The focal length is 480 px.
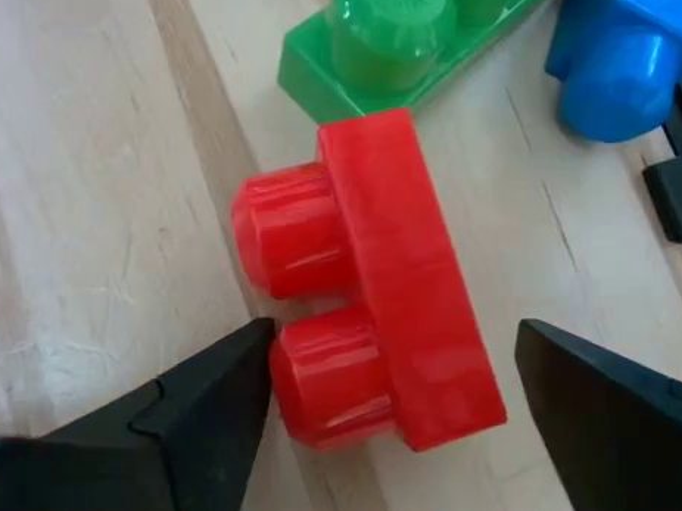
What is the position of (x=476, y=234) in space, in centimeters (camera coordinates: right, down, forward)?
(3.3, -0.5, 11.5)

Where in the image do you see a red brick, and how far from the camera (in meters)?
(392, 255), 0.081 meters

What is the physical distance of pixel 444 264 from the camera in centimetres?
8.1

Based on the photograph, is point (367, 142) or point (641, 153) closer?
point (367, 142)

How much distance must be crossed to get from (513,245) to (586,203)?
0.03m

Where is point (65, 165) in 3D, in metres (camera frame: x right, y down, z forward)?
(-0.057, -0.018, 0.100)

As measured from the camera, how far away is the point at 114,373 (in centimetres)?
9.5

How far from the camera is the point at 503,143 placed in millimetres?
121

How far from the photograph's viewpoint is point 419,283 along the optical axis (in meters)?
0.08

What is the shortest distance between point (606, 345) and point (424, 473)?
0.06 metres

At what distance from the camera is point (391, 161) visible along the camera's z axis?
8.3 cm

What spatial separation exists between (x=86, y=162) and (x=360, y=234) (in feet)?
0.20

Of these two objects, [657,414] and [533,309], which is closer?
[657,414]

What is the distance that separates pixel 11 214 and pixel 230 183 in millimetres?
43

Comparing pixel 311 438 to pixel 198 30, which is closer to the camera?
pixel 311 438

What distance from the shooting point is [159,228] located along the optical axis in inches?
3.99

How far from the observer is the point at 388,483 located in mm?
101

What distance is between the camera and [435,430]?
3.07 inches
